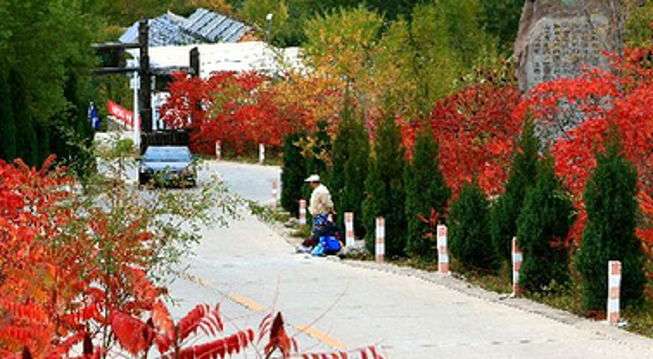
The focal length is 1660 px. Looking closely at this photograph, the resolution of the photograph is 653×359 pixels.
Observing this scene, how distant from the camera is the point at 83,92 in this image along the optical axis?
54.3 meters

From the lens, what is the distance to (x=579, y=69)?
87.0 ft

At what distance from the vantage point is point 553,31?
2671 centimetres

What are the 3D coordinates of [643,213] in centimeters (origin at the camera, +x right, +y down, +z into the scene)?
(355, 38, 1872)

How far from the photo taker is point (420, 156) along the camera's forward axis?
24628 mm

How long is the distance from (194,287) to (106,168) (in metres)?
5.59

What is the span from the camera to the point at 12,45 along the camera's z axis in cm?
4321

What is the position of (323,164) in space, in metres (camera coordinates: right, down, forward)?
(-0.06, -0.32, 36.08)

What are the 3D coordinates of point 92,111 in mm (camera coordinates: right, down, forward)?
(-9240, -2691, 65337)

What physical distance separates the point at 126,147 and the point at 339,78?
125 ft

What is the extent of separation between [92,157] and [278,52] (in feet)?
148

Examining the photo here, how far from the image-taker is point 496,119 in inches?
1084

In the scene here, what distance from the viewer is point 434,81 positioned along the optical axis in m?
43.0

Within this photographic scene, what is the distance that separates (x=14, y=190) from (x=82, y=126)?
32.8 m

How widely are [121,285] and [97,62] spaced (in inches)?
1780

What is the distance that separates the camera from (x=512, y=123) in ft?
88.0

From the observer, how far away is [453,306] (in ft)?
61.9

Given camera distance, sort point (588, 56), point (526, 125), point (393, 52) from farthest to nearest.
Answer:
point (393, 52), point (588, 56), point (526, 125)

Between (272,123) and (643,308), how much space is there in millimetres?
41696

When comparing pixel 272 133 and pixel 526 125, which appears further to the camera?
pixel 272 133

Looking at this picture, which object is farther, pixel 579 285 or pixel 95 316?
pixel 579 285

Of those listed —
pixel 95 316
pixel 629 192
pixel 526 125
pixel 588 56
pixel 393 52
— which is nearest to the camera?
pixel 95 316

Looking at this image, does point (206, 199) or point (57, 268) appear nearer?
point (57, 268)
